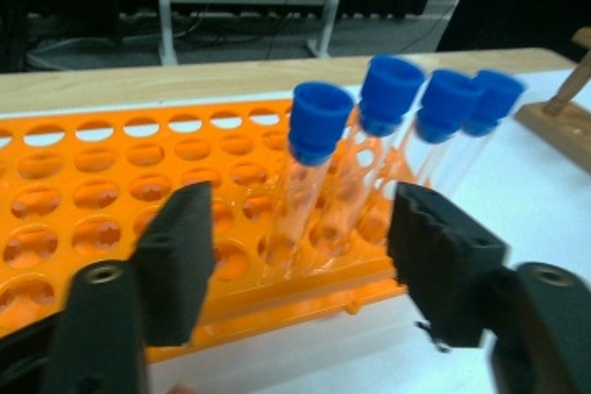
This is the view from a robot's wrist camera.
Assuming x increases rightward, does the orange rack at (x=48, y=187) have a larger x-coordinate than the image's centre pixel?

No.

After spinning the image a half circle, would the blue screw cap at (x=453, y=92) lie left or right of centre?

Left.

